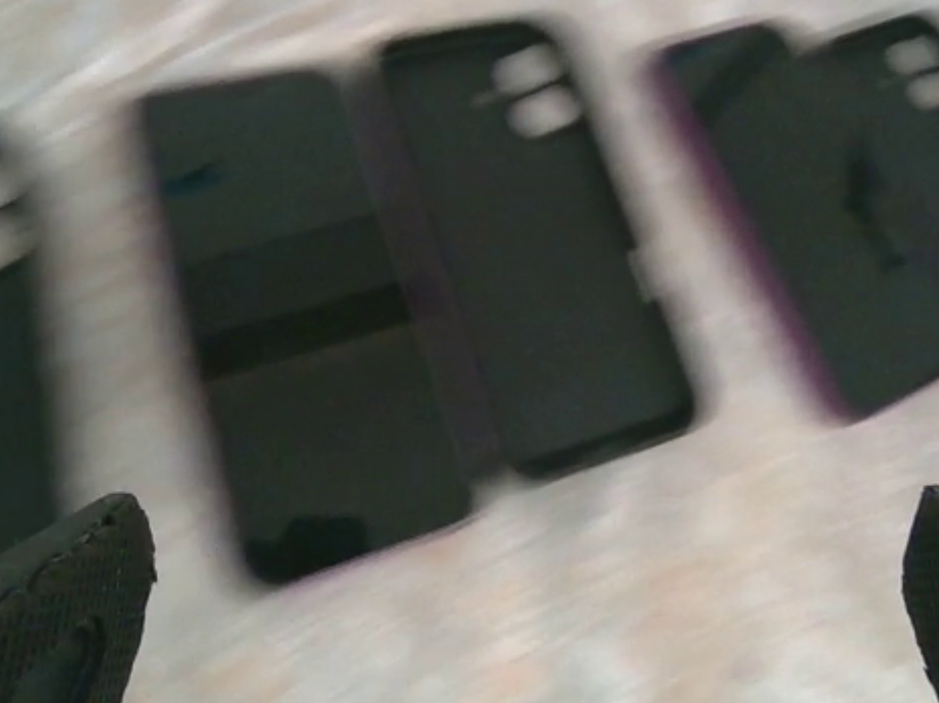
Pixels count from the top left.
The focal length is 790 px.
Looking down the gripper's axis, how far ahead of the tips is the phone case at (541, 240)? 159 mm
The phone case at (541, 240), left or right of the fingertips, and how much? Right 5 mm
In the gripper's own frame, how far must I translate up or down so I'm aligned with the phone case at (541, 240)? Down 37 mm
